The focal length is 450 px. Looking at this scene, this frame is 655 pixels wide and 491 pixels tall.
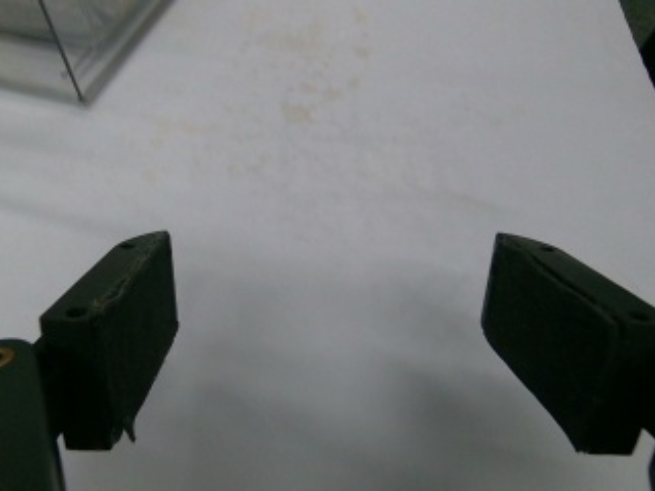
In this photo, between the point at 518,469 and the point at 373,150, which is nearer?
the point at 518,469

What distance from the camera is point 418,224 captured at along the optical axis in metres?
0.148

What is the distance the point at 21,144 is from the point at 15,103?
0.076 ft

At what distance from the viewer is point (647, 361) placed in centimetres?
6.7

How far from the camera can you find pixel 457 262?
14.1cm

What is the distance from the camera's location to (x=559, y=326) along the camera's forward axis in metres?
0.077

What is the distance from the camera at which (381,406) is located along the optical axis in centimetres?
11.6

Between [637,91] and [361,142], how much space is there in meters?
0.128

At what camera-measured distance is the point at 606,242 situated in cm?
15.2

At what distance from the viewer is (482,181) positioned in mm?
161

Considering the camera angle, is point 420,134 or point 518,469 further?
point 420,134

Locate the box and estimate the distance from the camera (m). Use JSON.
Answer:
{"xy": [78, 52], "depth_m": 0.147}

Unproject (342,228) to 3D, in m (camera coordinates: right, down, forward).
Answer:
(0.005, -0.006, 0.143)

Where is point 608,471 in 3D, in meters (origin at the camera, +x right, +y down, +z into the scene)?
(0.064, 0.052, 0.107)

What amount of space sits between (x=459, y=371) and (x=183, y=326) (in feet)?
0.250

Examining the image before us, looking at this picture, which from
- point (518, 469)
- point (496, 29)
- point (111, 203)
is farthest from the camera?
point (496, 29)

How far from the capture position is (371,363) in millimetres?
121

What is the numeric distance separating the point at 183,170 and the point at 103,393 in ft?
0.336
